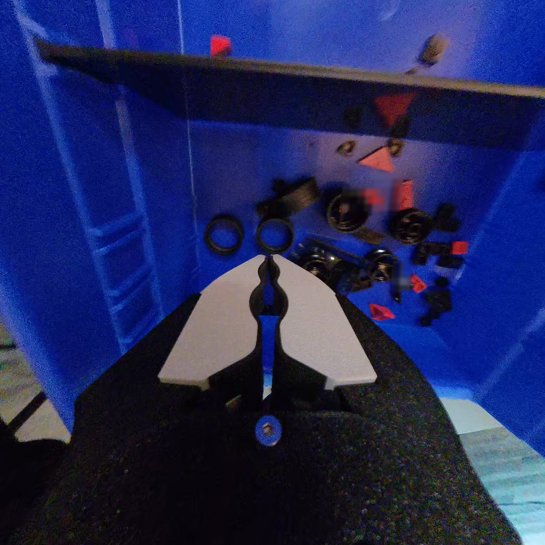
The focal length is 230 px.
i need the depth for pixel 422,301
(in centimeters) approx. 17.2 centimeters
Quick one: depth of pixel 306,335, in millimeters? approx. 77 millimeters
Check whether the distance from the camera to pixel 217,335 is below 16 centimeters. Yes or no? yes
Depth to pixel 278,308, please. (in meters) approx. 0.109 meters
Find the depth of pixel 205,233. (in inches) approx. 5.6 inches
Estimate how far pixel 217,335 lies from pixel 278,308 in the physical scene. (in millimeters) approx. 39 millimeters
